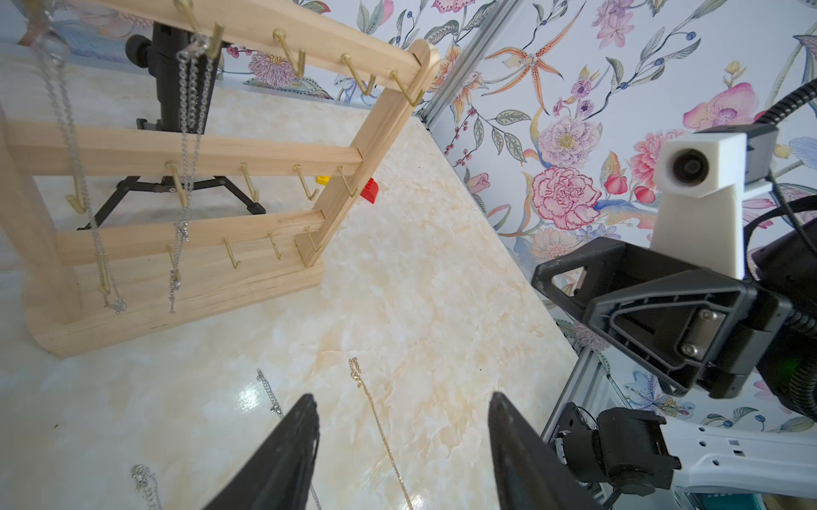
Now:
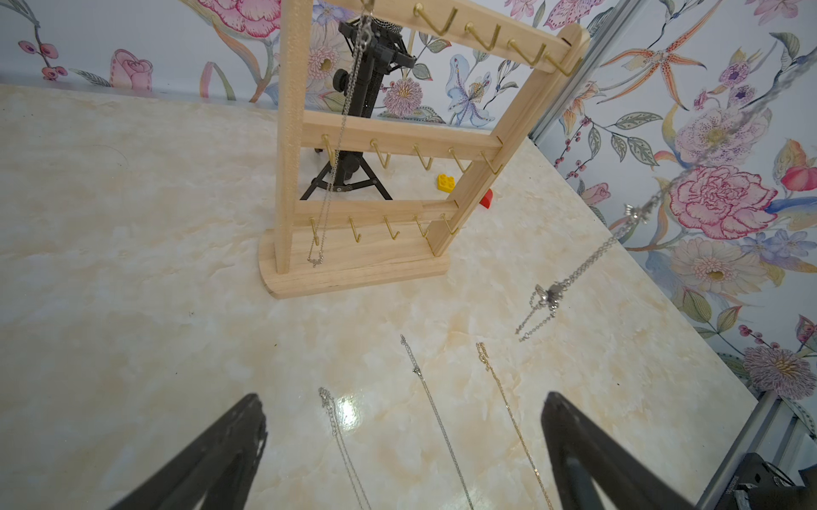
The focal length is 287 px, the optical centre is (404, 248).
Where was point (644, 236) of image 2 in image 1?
[514, 223]
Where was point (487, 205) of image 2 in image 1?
[372, 200]
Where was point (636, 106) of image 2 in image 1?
[511, 104]
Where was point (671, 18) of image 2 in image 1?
[541, 24]
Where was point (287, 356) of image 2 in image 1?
[76, 438]
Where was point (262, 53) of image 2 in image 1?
out of view
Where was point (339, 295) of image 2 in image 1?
[170, 334]
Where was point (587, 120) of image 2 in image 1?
[473, 111]
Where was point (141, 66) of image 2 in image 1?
out of view
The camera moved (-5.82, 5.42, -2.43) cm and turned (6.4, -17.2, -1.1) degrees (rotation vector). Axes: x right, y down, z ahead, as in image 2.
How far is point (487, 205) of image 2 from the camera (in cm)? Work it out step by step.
In image 1: (372, 200)
Lens distortion: small
With the camera's turn undone = (372, 200) rotated by (-6.4, 17.2, 1.1) degrees = (460, 233)
Shift in y = 233 - 205 = 28 px
Pixels from centre = 233 - 248 = -15 px
Depth = (focal length * move down - pixels from centre * move ahead) / shift = (287 * 5.42 - (-15) * (-2.43)) / 28 = (1555.54 - 36.45) / 28 = 1519.09 / 28 = 54.3 cm
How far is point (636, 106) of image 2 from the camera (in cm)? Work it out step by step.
In image 1: (511, 104)
Lens distortion: small, but non-square pixels can throw off triangulation
Depth by eye ~ 67.5 cm
